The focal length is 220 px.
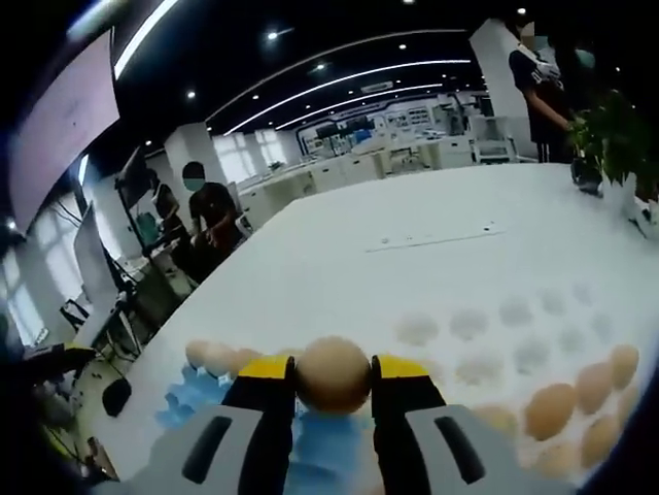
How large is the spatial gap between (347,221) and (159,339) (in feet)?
1.848

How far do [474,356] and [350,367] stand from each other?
124mm

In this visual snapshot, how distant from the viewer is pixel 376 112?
17.031 feet

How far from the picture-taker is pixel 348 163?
95.08 inches

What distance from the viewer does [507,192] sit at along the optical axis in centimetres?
43.6

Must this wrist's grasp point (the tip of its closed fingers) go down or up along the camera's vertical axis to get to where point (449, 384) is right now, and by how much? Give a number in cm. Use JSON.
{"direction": "down", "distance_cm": 4.4}

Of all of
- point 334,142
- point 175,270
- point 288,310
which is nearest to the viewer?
point 288,310

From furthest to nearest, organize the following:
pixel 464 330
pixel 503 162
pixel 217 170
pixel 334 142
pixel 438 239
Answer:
pixel 334 142, pixel 217 170, pixel 503 162, pixel 438 239, pixel 464 330

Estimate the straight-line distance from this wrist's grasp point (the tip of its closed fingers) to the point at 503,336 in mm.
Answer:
144

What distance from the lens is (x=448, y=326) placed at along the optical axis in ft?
0.588

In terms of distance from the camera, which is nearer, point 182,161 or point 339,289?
point 339,289

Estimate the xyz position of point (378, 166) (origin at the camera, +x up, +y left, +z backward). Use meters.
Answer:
(1.082, -0.549, -2.450)

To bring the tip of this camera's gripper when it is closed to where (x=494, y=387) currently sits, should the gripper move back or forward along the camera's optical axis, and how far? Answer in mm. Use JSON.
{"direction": "back", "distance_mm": 20}

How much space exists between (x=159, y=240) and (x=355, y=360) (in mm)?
1779

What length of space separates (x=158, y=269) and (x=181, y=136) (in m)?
3.074

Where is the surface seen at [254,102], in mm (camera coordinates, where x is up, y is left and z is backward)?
(3484, 1786, -3817)

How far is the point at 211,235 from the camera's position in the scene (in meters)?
1.595

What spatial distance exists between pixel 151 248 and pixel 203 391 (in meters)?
1.612

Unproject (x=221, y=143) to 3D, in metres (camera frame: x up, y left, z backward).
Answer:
(3.049, 3.040, -4.802)

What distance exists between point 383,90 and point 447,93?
194.6 cm

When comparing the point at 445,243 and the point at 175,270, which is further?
the point at 175,270

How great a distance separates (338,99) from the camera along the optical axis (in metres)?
5.048

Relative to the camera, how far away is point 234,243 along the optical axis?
1.743 meters

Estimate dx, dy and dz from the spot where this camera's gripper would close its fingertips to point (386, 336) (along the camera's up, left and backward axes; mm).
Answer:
(-23, -40, -67)

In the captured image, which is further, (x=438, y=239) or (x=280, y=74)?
(x=280, y=74)

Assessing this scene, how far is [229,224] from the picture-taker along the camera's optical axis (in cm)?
171.0

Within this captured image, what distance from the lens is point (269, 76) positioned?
282.5cm
